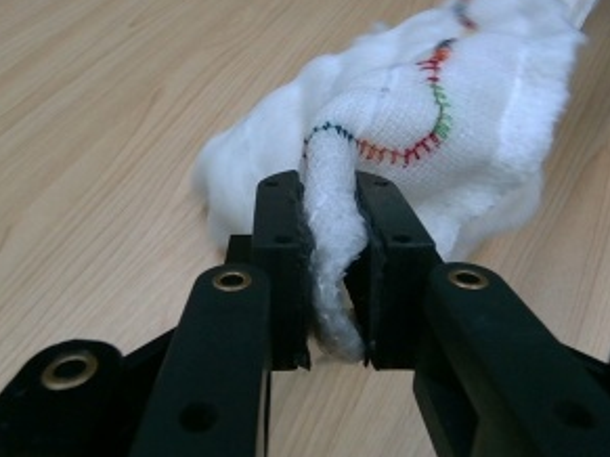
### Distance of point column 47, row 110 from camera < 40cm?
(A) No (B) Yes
(B) Yes

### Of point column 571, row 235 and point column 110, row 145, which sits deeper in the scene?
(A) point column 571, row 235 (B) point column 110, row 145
(B) point column 110, row 145

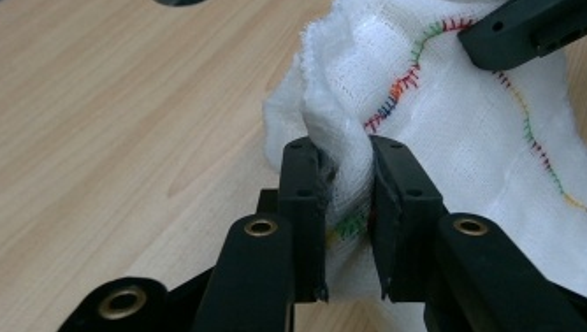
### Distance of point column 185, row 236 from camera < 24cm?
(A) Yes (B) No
(A) Yes

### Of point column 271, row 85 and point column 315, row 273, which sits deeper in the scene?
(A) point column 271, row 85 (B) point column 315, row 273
(A) point column 271, row 85

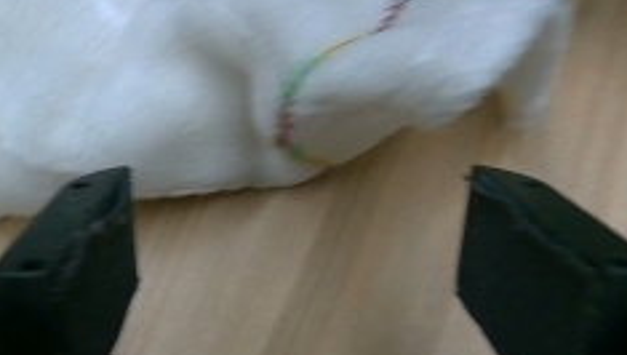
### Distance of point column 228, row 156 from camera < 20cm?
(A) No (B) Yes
(B) Yes

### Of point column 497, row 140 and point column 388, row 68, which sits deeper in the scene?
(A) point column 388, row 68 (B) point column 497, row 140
(B) point column 497, row 140

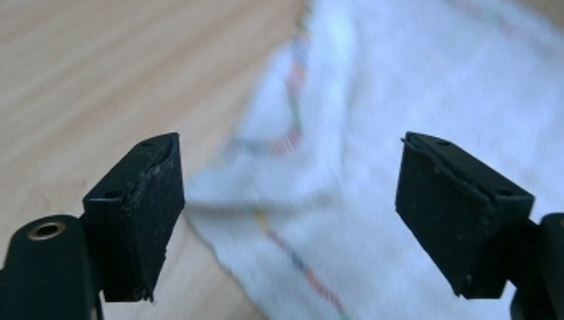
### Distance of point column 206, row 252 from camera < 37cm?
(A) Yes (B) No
(A) Yes

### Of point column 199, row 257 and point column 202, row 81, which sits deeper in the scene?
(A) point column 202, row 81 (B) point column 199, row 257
(A) point column 202, row 81

